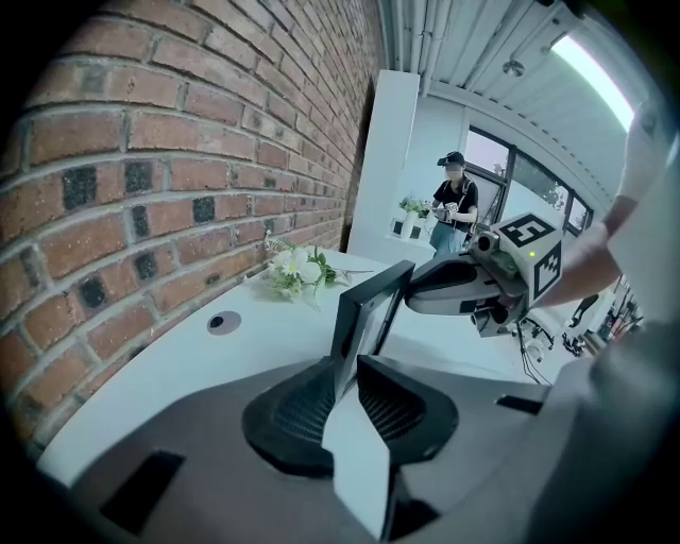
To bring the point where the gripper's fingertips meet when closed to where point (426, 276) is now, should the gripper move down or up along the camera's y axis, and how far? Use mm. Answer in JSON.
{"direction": "up", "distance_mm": 51}

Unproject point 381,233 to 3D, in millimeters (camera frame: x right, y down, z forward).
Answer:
(266, -281, 1051)

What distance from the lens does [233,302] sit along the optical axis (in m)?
0.274

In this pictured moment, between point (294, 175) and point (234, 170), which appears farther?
point (294, 175)

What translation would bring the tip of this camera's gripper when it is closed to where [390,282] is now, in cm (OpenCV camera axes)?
(2.9, -4.8, 1.0)

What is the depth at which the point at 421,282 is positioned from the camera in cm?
17.6

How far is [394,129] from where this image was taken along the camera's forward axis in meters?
0.756

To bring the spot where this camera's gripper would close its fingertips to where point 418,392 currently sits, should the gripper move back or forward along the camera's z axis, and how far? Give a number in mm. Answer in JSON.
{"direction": "back", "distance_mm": 54}

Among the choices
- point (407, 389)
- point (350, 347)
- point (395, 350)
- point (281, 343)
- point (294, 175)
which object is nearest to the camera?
point (407, 389)

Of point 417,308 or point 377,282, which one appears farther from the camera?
point 417,308

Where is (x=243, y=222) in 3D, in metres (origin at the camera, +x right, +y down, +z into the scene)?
(-0.210, -0.111, 0.301)

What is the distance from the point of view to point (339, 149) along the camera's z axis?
65.6cm

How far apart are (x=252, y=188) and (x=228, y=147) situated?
0.099 meters

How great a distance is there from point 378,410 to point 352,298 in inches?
2.87

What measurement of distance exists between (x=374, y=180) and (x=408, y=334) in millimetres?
959

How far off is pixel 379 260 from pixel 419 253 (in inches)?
11.12

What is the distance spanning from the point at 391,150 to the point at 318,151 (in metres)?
0.602

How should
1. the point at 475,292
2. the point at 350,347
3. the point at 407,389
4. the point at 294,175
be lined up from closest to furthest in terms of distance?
1. the point at 407,389
2. the point at 350,347
3. the point at 475,292
4. the point at 294,175

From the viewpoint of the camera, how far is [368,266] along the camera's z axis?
548 mm

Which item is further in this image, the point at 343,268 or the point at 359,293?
the point at 343,268

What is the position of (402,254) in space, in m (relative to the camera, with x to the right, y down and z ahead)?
(0.418, -0.142, 1.084)

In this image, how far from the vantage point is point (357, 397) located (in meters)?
0.167

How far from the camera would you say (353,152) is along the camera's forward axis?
2.812ft

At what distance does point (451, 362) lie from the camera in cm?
22.6

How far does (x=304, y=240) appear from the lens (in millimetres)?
604

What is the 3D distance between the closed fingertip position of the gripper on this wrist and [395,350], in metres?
0.171

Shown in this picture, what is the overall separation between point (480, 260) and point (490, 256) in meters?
0.014
